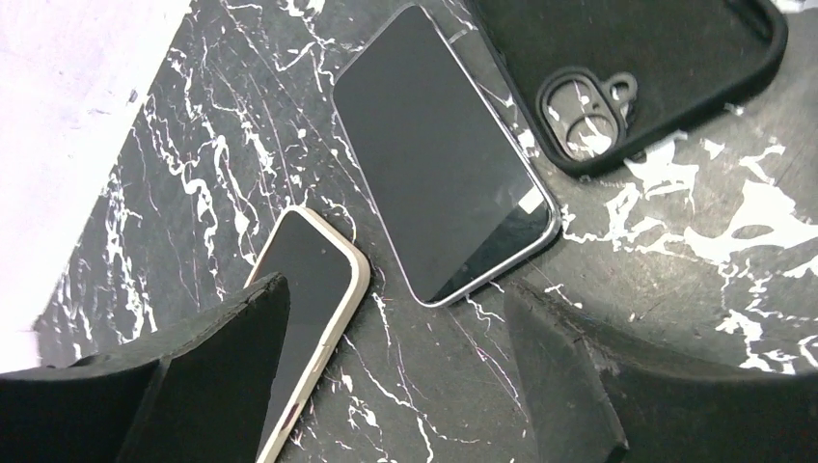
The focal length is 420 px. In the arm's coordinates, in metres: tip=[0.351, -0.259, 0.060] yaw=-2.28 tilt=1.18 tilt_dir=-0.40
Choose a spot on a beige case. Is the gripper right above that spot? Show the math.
Beige case: at (309, 289)
Spot straight below the gripper: (441, 290)
Offset right in the image ~ -0.082 m
Offset up in the image ~ 0.003 m
Image right, in the arm's axes = (cos(yaw), sin(yaw)) = (cos(-2.28), sin(-2.28)) = (-0.651, -0.759)
Image up, in the arm's axes = (-sin(yaw), cos(yaw)) = (0.759, -0.651)
Move = offset right * image right + offset up * image up = -0.082 * (-0.651, -0.759) + 0.003 * (0.759, -0.651) = (0.056, 0.060) m
New position = tip + move = (0.351, -0.259) + (0.056, 0.060) = (0.407, -0.199) m
Distance to move = sqrt(0.056**2 + 0.060**2) = 0.082 m
Lined up (within 0.02 m)? 0.082 >= 0.02, so no
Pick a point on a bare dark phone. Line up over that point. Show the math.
Bare dark phone: at (444, 154)
Spot straight below the gripper: (441, 290)
Offset right in the image ~ 0.002 m
Offset up in the image ~ 0.059 m
Image right, in the arm's axes = (cos(yaw), sin(yaw)) = (cos(-2.28), sin(-2.28)) = (-0.651, -0.759)
Image up, in the arm's axes = (-sin(yaw), cos(yaw)) = (0.759, -0.651)
Move = offset right * image right + offset up * image up = 0.002 * (-0.651, -0.759) + 0.059 * (0.759, -0.651) = (0.043, -0.040) m
New position = tip + move = (0.351, -0.259) + (0.043, -0.040) = (0.394, -0.299) m
Distance to move = sqrt(0.043**2 + (-0.040)**2) = 0.059 m
Lined up before moving (within 0.02 m)? 0.059 >= 0.02, so no
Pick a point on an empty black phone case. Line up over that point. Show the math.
Empty black phone case: at (656, 58)
Spot straight below the gripper: (441, 290)
Offset right in the image ~ 0.086 m
Offset up in the image ~ 0.076 m
Image right, in the arm's axes = (cos(yaw), sin(yaw)) = (cos(-2.28), sin(-2.28)) = (-0.651, -0.759)
Image up, in the arm's axes = (-sin(yaw), cos(yaw)) = (0.759, -0.651)
Move = offset right * image right + offset up * image up = 0.086 * (-0.651, -0.759) + 0.076 * (0.759, -0.651) = (0.002, -0.115) m
New position = tip + move = (0.351, -0.259) + (0.002, -0.115) = (0.353, -0.374) m
Distance to move = sqrt(0.002**2 + (-0.115)**2) = 0.115 m
Lined up before moving (within 0.02 m)? 0.115 >= 0.02, so no
